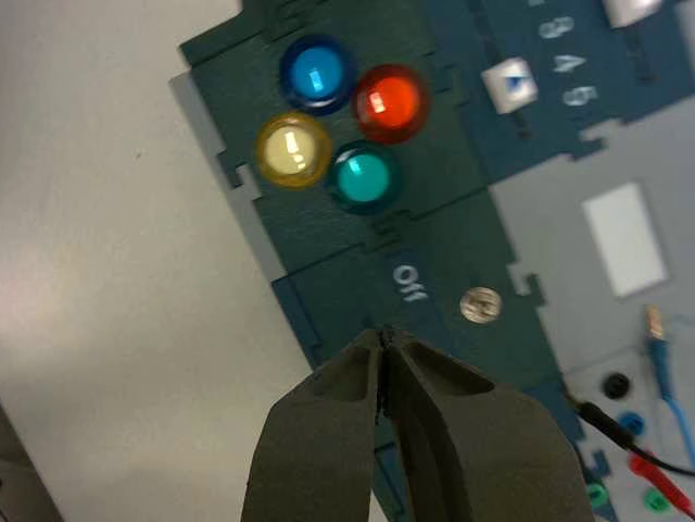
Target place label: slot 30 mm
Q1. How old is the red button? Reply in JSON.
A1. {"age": null, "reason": "can't tell from the photo"}

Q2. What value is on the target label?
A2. 30 mm

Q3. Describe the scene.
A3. A dark gripper reaches over a task board made of interlocking dark green and blue panels on a pale surface. The board has four round colored buttons, white slider knobs beside printed numbers, and a panel marked "Off". Cables with a blue, a black and a red connector are at the lower right.

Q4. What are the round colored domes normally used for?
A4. Pressing, as push buttons

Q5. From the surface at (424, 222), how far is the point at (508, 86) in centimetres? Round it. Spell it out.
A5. six centimetres

